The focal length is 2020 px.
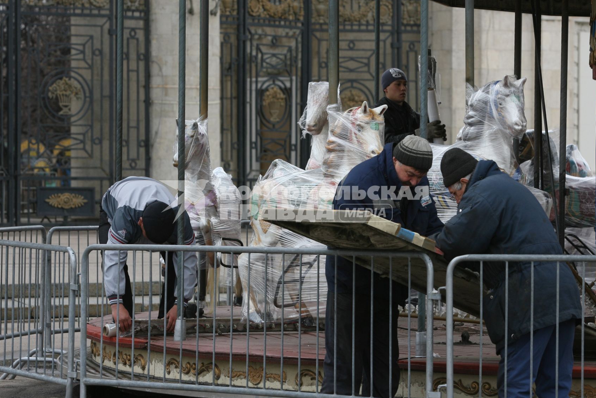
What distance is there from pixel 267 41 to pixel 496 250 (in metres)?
28.2

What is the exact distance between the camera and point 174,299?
14200mm

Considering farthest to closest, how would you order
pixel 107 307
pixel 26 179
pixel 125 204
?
pixel 26 179
pixel 107 307
pixel 125 204

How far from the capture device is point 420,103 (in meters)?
12.7

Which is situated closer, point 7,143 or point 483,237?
point 483,237

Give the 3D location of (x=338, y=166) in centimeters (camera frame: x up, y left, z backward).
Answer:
(23, -29, -1439)

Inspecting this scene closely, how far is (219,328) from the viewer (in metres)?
14.4

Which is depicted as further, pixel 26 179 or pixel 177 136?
pixel 26 179

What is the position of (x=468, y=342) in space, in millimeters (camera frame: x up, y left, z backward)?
(-966, -1150, -13634)

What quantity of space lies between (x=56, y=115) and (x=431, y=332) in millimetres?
23187

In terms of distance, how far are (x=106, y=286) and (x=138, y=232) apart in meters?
0.96

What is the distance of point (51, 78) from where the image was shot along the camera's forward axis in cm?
3290

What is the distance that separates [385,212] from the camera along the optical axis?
1096 cm

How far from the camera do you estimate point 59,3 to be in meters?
32.7

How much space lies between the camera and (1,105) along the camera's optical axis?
3191 centimetres

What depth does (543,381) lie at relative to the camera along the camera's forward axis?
1051 centimetres

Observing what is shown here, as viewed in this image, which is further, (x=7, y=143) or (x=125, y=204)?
(x=7, y=143)

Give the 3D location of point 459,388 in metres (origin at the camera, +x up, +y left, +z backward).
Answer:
(-1.09, -0.93, -11.62)

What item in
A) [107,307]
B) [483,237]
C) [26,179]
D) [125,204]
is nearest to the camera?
[483,237]

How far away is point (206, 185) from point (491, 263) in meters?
6.44

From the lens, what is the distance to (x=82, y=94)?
3353 cm

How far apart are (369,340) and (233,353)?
125 centimetres

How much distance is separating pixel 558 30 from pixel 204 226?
22.1m
